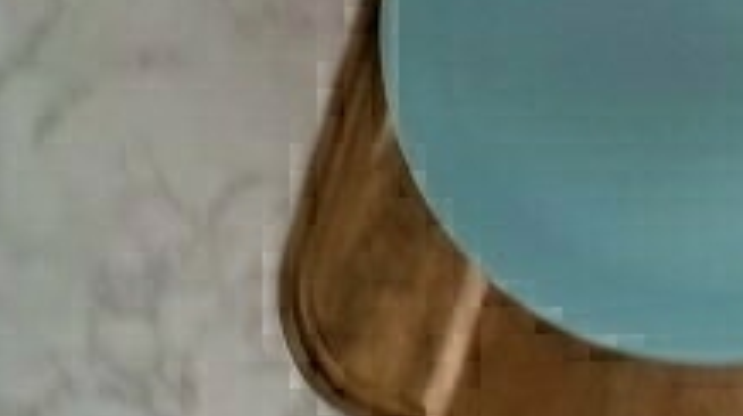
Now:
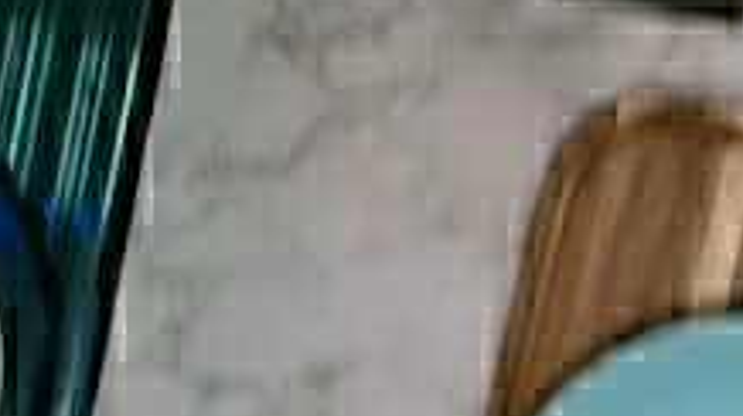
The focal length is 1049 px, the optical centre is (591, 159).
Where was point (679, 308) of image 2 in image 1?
out of view
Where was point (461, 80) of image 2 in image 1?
out of view
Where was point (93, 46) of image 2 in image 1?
out of view
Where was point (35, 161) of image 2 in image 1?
out of view
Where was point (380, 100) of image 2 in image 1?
out of view
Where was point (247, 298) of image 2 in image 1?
out of view
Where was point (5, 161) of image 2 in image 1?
out of view
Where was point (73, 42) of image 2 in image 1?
out of view
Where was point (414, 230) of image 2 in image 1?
out of view
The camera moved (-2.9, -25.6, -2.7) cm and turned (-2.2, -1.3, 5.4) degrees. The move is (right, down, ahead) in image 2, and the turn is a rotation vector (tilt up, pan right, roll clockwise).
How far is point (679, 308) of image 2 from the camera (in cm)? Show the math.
Match in image 1: out of view, so can't triangulate
Depth by eye ≈ 44.9 cm
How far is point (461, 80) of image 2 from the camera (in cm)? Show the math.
Match in image 1: out of view, so can't triangulate
Depth by eye ≈ 48.6 cm
